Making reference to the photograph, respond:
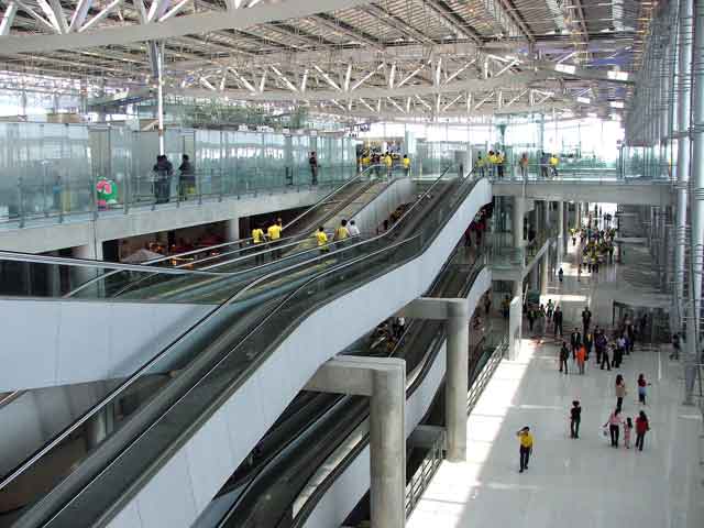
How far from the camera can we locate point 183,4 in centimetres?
2006

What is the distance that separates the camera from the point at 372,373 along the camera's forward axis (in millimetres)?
13227

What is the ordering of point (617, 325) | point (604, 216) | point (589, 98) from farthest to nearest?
1. point (604, 216)
2. point (589, 98)
3. point (617, 325)

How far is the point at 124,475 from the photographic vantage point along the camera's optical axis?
23.5 feet

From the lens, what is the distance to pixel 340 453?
15055 mm

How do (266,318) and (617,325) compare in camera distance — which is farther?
(617,325)

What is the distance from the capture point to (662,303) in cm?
2716

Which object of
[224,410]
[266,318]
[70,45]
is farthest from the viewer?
[70,45]

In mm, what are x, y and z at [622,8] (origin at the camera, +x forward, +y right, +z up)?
(30016, 9810, 9291)

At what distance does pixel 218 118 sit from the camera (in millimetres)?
31812

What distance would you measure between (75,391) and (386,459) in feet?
17.0

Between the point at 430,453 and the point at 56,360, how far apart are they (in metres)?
10.1

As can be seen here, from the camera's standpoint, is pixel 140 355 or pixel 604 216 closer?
pixel 140 355

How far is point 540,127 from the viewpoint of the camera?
5434cm

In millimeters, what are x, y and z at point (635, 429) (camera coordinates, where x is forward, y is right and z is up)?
(19562, 6706, -3920)

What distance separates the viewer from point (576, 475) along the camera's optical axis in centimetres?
1709

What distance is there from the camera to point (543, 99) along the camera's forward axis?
61844mm

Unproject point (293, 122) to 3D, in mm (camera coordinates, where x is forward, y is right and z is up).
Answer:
(39562, -2818, 6768)

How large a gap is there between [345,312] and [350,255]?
63.0 inches

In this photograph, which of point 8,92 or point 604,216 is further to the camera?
point 604,216

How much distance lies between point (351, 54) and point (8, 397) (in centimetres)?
2899

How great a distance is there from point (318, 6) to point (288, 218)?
13506mm

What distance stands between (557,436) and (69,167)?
40.9ft
